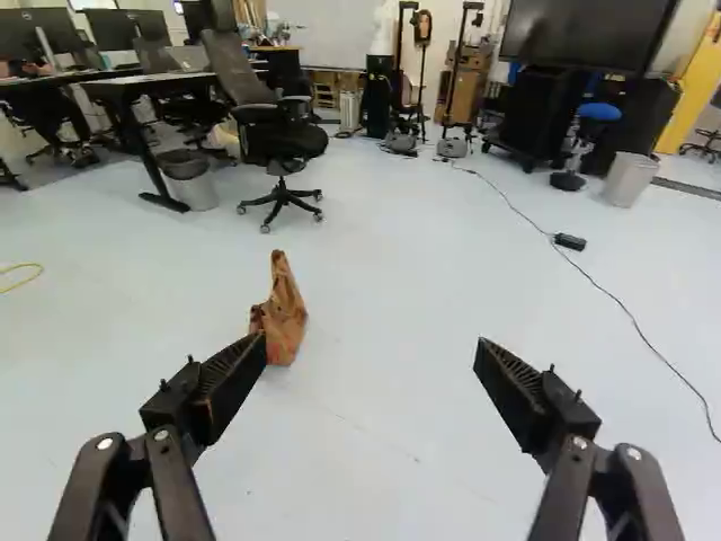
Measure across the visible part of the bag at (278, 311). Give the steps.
Actual size ≈ 44.5 cm
Edge pixels: (270, 364), (287, 259)
Apparent size = √((287 - 270)² + (364 - 259)²) = 106 px
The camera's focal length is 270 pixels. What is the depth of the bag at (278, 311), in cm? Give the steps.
Depth = focal length × actual size / apparent size = 270 × 44.5 / 106 = 113.3 cm
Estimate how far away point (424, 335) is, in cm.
125.2
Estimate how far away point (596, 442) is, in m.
0.90
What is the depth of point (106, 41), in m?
2.21
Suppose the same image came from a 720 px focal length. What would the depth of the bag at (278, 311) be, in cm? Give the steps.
Depth = focal length × actual size / apparent size = 720 × 44.5 / 106 = 302.3 cm
